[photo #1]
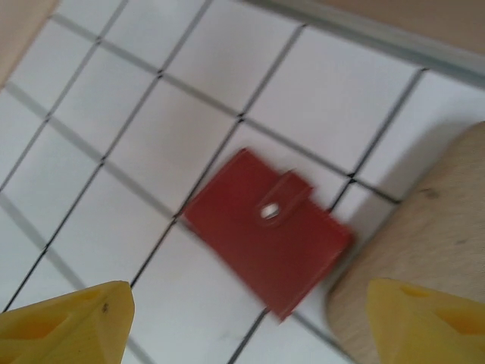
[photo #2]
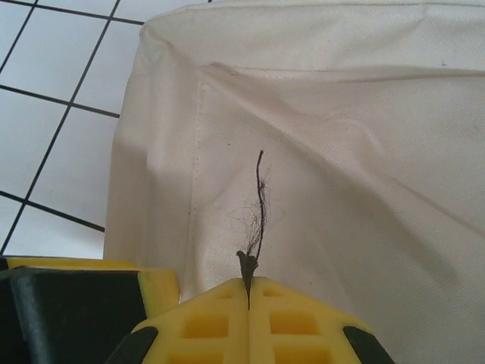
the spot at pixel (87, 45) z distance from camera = 0.302m
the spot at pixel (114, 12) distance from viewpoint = 0.307m
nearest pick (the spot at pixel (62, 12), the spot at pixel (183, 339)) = the spot at pixel (183, 339)
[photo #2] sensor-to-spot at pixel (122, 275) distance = 0.101m
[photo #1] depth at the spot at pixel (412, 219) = 0.166m
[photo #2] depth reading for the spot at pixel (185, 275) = 0.179m
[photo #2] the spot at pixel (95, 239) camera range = 0.250m
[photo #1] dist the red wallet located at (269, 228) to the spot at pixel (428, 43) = 0.174m
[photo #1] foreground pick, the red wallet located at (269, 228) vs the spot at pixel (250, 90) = the red wallet located at (269, 228)
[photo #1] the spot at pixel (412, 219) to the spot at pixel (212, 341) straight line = 0.158m
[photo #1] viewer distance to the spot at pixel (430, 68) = 0.209m
